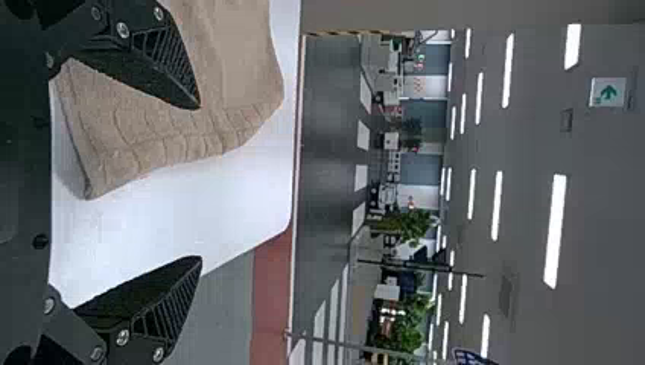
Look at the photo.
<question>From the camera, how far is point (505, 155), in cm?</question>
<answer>About 578.1cm</answer>
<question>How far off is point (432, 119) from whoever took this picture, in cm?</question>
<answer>About 1248.6cm</answer>
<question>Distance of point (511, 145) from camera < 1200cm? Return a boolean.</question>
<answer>True</answer>
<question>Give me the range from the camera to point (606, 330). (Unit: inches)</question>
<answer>About 105.4in</answer>
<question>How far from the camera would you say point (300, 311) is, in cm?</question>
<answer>About 369.9cm</answer>
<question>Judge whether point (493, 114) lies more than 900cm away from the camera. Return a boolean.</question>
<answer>False</answer>
